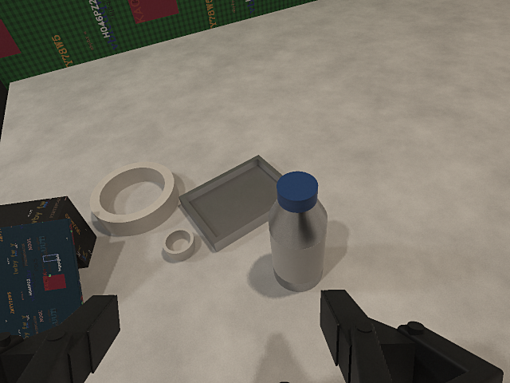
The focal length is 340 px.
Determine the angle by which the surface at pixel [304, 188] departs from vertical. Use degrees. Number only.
90
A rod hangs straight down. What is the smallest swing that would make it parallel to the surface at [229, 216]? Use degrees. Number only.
90
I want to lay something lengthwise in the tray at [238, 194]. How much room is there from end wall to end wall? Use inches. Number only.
4
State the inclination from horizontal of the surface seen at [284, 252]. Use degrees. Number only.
90
